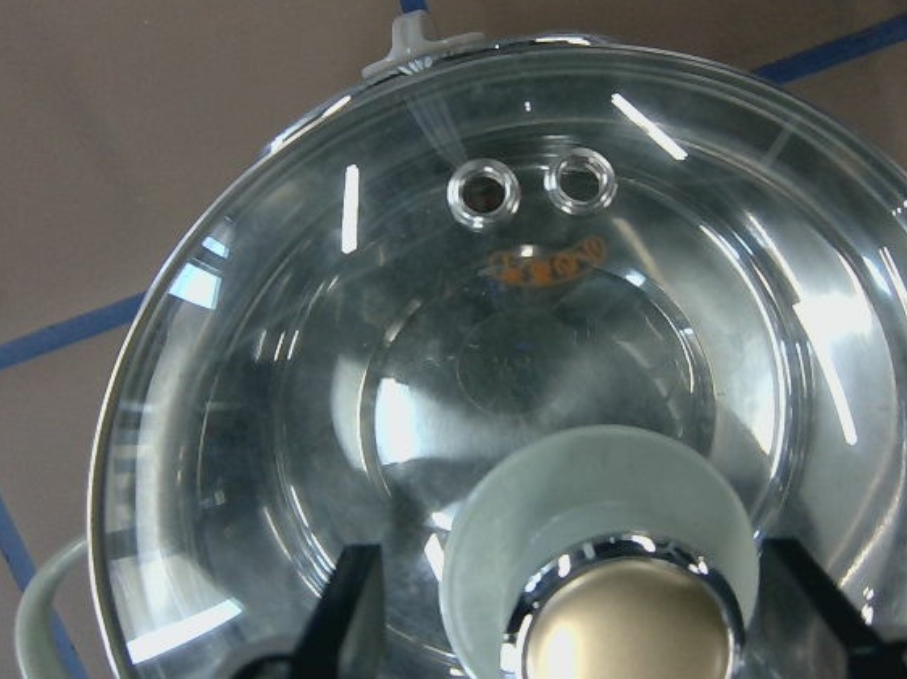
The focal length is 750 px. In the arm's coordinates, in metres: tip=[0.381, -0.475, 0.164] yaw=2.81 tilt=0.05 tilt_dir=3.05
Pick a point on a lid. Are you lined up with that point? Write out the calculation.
Lid: at (326, 368)
Going straight down, the gripper lands at: (568, 567)
Error right in the image ≈ -0.074 m
Error up in the image ≈ 0.023 m
Image right, in the arm's axes = (cos(yaw), sin(yaw)) = (cos(2.81), sin(2.81)) = (-0.946, 0.326)
Image up, in the arm's axes = (-sin(yaw), cos(yaw)) = (-0.326, -0.946)
Move = error right * image right + error up * image up = -0.074 * (-0.946, 0.326) + 0.023 * (-0.326, -0.946) = (0.063, -0.046) m
Target = tip + move = (0.381, -0.475) + (0.063, -0.046) = (0.444, -0.521) m
Distance to move = sqrt(0.063^2 + (-0.046)^2) = 0.078 m
Lined up (within 0.02 m)? 0.078 >= 0.02, so no
